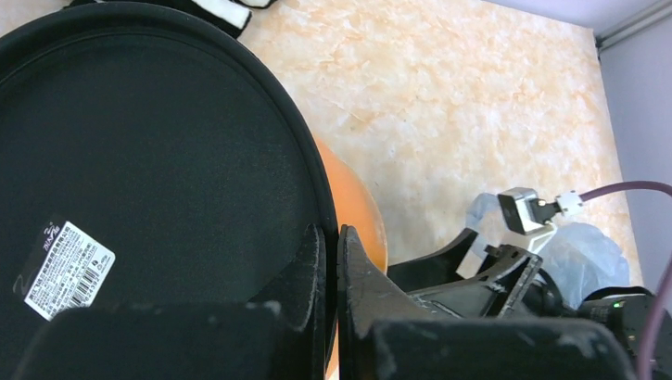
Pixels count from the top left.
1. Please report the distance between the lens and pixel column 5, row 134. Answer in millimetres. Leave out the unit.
163
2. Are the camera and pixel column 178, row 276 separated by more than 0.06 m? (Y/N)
Y
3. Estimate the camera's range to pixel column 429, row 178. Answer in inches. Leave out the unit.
23.0
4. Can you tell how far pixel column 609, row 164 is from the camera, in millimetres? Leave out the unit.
746
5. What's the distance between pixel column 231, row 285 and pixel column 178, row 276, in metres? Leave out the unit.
0.022
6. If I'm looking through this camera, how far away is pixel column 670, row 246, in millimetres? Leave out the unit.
734
